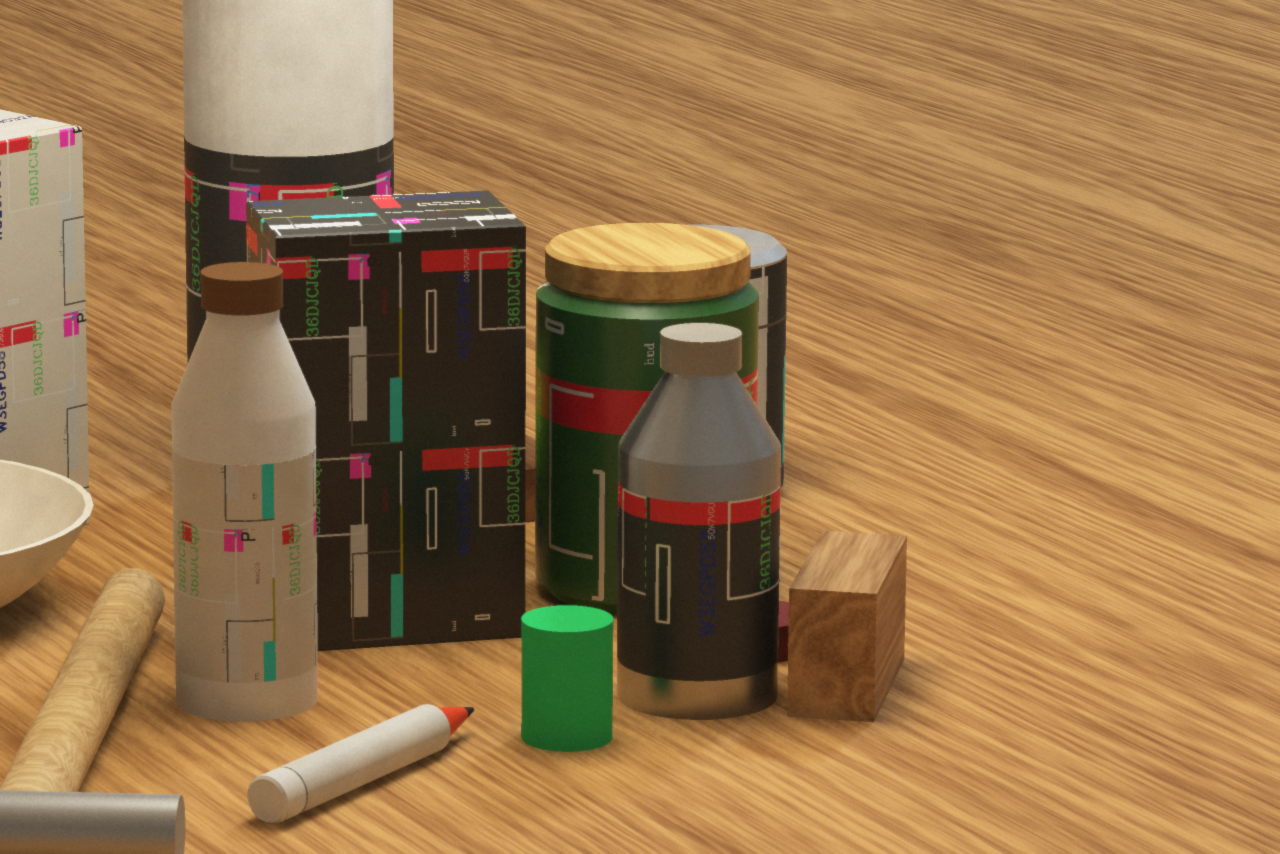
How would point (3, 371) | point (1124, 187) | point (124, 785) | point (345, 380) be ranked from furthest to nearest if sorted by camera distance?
point (1124, 187) > point (3, 371) > point (345, 380) > point (124, 785)

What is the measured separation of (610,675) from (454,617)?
0.449 feet

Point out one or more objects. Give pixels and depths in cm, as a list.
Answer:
- marker (353, 762): 182.0 cm
- cylinder (567, 678): 186.7 cm

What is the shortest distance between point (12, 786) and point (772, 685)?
31.6cm

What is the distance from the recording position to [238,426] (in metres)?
1.877

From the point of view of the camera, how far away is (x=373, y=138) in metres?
2.151

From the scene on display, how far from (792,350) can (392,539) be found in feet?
1.680

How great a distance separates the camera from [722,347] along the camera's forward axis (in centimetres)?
189.3

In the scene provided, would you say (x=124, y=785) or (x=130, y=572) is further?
(x=130, y=572)

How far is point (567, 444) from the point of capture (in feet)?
6.654

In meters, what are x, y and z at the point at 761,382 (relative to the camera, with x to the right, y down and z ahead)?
(0.051, -0.019, 2.178)

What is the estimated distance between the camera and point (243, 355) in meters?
1.879

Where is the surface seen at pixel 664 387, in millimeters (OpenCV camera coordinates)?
(9, -15, 1902)

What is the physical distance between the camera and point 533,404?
7.743 feet

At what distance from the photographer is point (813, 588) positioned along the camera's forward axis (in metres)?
1.904

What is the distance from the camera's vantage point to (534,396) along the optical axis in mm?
2374

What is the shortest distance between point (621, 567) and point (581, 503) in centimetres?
11.4

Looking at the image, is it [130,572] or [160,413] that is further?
[160,413]
